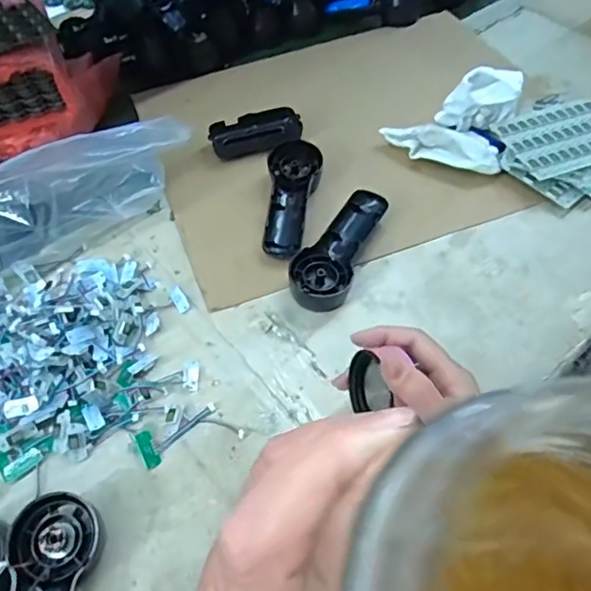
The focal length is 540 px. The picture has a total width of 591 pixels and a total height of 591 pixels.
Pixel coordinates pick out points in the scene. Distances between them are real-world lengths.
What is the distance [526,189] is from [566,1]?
553 mm

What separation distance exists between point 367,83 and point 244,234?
0.345 metres

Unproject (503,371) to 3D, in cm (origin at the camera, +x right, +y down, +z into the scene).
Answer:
(18.3, 6.6, 47.5)

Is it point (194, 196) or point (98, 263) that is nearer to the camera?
point (98, 263)

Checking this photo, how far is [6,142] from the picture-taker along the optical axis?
596mm

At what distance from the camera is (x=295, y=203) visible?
584 mm

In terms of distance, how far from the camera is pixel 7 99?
0.594m

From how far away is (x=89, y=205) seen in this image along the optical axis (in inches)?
21.85

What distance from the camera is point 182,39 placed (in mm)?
769

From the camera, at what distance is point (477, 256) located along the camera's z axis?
561 mm

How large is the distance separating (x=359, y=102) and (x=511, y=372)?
44.0 centimetres

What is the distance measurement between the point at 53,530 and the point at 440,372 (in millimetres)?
297

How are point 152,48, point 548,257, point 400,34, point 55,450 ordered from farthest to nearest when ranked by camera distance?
point 400,34, point 152,48, point 548,257, point 55,450

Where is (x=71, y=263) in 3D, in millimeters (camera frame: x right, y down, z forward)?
(-235, -34, 567)

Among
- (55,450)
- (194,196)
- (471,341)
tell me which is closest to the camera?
(55,450)

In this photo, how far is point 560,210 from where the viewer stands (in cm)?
58.8

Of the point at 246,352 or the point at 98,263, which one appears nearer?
the point at 246,352

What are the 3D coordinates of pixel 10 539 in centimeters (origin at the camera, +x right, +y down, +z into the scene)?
(-19.7, 16.9, 37.4)

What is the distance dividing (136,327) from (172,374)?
2.41 inches

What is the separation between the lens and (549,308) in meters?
0.516

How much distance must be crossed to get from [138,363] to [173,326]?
0.049m

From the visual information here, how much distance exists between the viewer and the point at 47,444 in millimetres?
446

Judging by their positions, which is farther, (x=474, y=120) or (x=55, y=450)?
(x=474, y=120)
